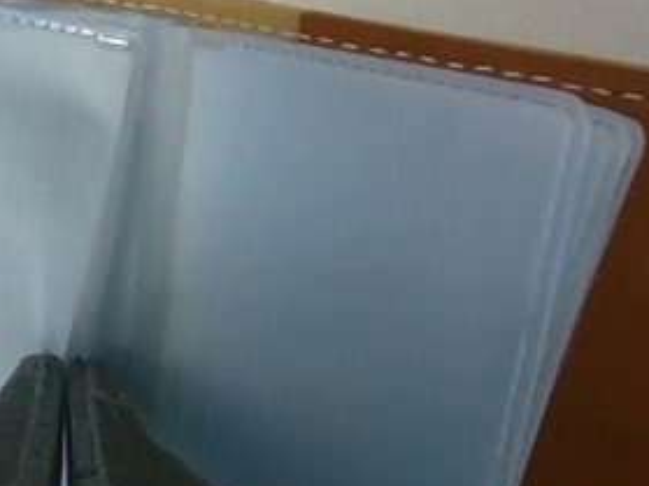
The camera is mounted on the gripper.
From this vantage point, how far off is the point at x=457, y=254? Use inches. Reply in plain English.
Approximately 6in.

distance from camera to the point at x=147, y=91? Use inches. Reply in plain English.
It's about 5in away.

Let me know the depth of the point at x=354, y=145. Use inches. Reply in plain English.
Maybe 5in.

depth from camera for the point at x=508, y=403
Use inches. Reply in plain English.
Maybe 6in.

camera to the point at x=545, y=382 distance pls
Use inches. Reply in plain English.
Estimated at 6in.

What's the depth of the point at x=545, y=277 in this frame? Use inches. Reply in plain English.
I'd estimate 6in.

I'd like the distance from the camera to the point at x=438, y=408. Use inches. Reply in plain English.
About 6in.

